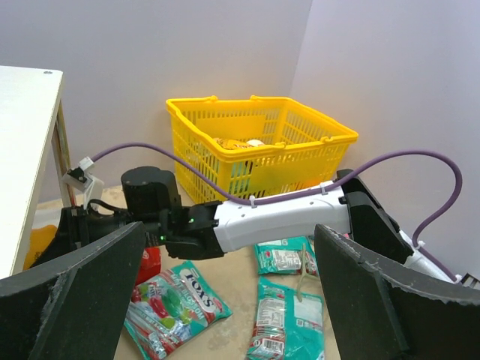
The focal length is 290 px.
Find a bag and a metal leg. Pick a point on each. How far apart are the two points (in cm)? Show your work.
Bag: pixel (174, 305), depth ≈ 49.5 cm
Metal leg: pixel (58, 139), depth ≈ 50.5 cm
Difference in the image plane ≈ 35.1 cm
Depth difference = 50.5 - 49.5 = 1.0 cm
Total distance = √(difference in the image plane² + depth difference²) = √(35.1² + 1.0²) = 35.1 cm
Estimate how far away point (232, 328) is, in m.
0.522
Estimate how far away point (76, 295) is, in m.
0.086
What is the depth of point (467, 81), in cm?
65.8
